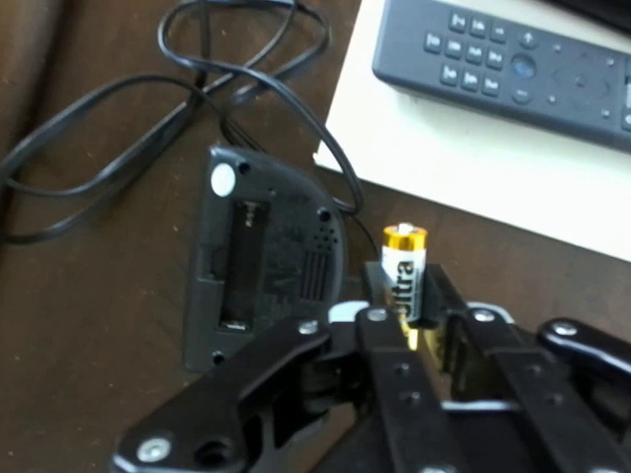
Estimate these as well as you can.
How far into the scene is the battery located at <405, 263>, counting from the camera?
16.5 centimetres

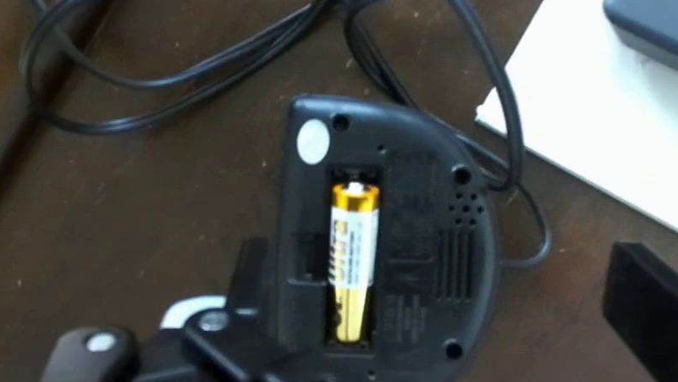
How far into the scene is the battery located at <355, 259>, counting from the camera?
18.9 centimetres

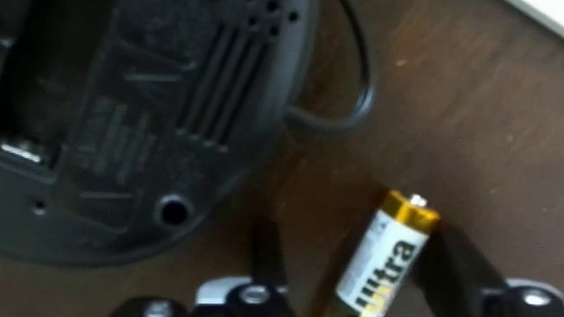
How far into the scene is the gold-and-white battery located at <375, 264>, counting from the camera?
16.0 centimetres

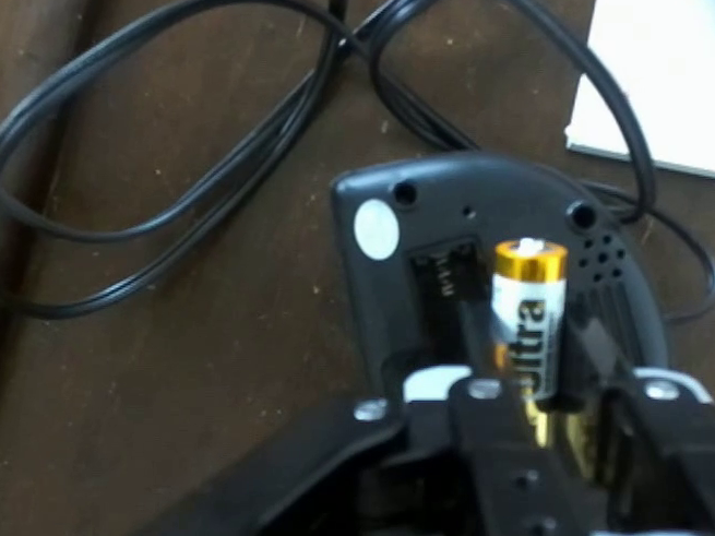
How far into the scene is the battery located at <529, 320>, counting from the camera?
15.2 centimetres

